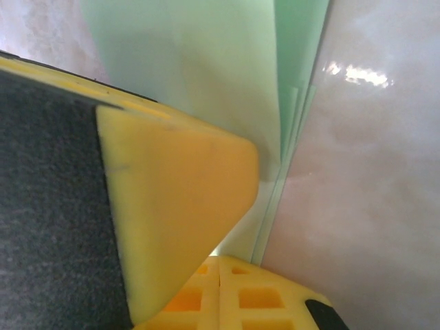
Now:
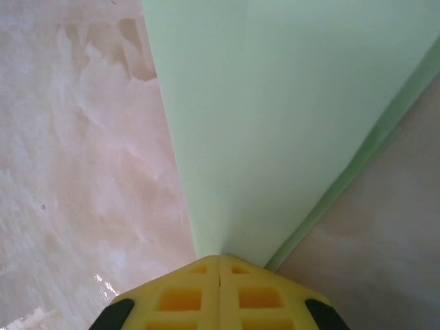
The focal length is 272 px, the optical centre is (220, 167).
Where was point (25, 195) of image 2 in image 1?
hidden
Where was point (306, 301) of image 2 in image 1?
on the gripper
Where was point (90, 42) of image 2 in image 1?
out of view
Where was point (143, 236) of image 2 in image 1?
hidden
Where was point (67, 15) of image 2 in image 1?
out of view
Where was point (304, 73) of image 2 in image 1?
out of view
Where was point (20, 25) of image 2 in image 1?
out of view
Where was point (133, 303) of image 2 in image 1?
on the gripper
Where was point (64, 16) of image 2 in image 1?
out of view
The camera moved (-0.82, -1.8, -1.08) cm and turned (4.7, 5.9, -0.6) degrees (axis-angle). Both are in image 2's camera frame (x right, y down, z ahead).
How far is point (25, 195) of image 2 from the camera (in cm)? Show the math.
Same point in image 1: hidden, so can't triangulate
Depth by eye: about 16.9 cm
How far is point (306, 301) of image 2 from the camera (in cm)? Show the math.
Same point in image 1: it moves with the camera, so can't triangulate
Depth by eye: about 6.2 cm
